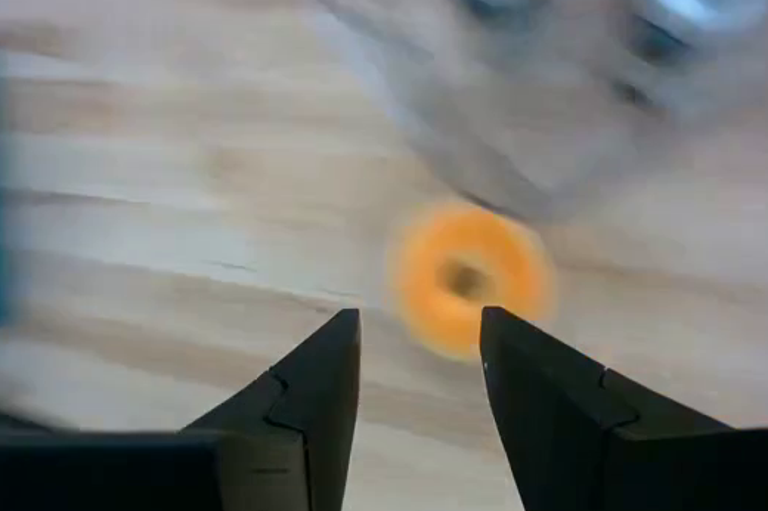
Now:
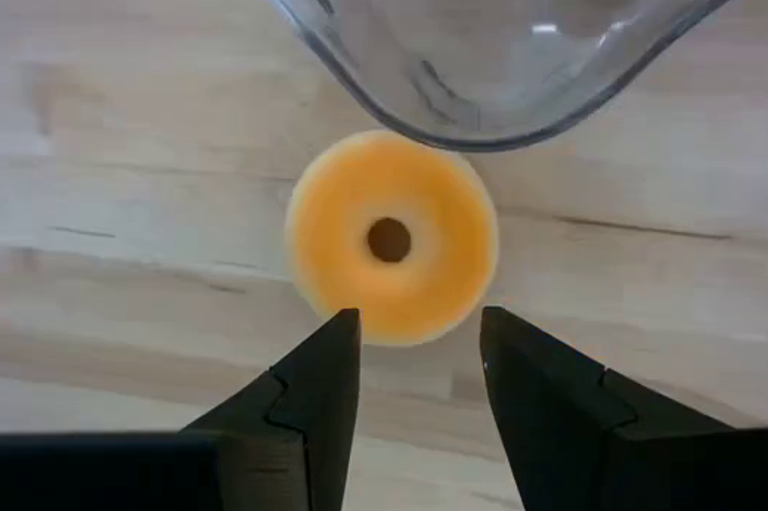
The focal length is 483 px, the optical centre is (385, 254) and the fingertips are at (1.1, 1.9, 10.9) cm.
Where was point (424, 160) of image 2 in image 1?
[494, 224]
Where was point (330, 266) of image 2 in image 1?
[417, 298]
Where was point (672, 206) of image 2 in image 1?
[704, 267]
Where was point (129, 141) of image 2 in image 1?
[273, 201]
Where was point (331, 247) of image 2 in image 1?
[419, 283]
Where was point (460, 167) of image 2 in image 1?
[522, 230]
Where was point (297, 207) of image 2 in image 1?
[396, 253]
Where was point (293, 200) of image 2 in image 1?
[389, 248]
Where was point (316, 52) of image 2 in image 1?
[413, 149]
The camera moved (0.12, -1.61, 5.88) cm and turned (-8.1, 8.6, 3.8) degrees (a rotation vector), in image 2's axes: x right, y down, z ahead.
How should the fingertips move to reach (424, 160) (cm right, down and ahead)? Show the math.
Same point in image 1: (494, 224)
Lens distortion: small
Without the rotation = (494, 224) rotated by (8.1, -8.6, -3.8) degrees = (417, 151)
Disparity in y = 151 - 160 = -9 px, too small to triangulate
Depth ≈ 17.0 cm
Right of the camera = (x - centre x) · depth / focal length = (424 - 385) · 17.0 / 483 = 1.4 cm
Down from the camera = (y - centre y) · depth / focal length = (160 - 254) · 17.0 / 483 = -3.3 cm
Offset = (right, down, depth) - fingertips = (1.4, -3.3, 17.0) - (1.1, 1.9, 10.9) = (0.3, -5.2, 6.1) cm
Between the fingers? no
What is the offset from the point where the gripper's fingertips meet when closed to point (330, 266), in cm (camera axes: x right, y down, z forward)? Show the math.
Same point in image 1: (417, 298)
Lens distortion: small
Without the rotation = (417, 298) rotated by (8.1, -8.6, -3.8) degrees = (345, 230)
Disparity in y = 230 - 266 = -36 px
Pixels from centre = 230 - 254 = -24 px
Depth = (focal length · move down - pixels from centre · move ahead) / disparity = (483 · (-1.61) - (-24) · 5.88) / (-36) = (-777.63 - (-141.12)) / (-36) = -636.51 / (-36) = 17.7 cm
Right of the camera = (x - centre x) · depth / focal length = (330 - 385) · 17.7 / 483 = -2.0 cm
Down from the camera = (y - centre y) · depth / focal length = (266 - 254) · 17.7 / 483 = 0.4 cm
Offset = (right, down, depth) - fingertips = (-2.0, 0.4, 17.7) - (1.1, 1.9, 10.9) = (-3.1, -1.5, 6.8) cm
Between the fingers? no
